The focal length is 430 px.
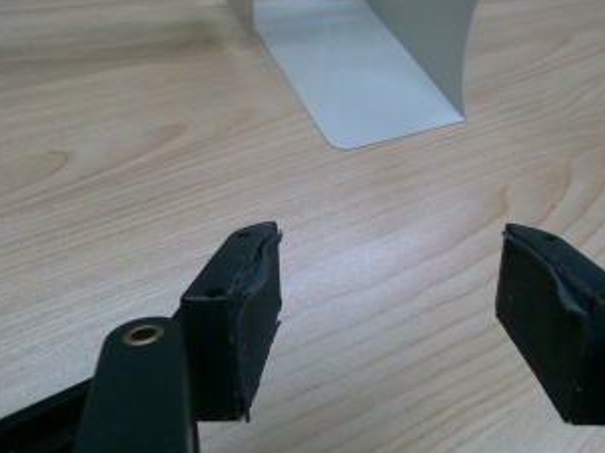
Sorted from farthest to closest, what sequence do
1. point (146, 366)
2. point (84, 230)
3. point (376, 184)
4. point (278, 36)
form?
point (278, 36)
point (376, 184)
point (84, 230)
point (146, 366)

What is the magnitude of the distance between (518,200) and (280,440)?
161 millimetres

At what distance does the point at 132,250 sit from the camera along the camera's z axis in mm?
174

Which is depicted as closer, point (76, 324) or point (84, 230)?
point (76, 324)

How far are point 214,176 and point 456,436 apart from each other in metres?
0.14

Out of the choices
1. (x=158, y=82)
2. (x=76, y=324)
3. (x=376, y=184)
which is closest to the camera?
(x=76, y=324)

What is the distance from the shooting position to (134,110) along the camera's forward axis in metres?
0.22

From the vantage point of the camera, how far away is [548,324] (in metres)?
0.07

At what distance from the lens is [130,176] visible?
7.62 inches

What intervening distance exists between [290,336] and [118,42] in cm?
18.7

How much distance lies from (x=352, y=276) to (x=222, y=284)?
0.359 feet

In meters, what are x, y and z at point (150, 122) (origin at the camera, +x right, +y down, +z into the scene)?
(-0.071, -0.049, 0.212)

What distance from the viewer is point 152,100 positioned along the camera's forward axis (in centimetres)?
22.1

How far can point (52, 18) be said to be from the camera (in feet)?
0.81

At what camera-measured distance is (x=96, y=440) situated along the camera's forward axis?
1.99 inches

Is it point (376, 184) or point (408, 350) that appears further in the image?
point (376, 184)

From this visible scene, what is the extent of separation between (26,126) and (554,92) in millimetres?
300

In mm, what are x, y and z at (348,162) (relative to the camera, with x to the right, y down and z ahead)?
(23, -32, 213)

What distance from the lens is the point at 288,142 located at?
216 mm

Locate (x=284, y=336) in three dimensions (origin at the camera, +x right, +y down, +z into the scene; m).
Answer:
(-0.006, 0.040, 0.160)

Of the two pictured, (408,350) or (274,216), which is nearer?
(408,350)

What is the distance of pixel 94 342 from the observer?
6.01 inches

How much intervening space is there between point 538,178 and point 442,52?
0.09 m
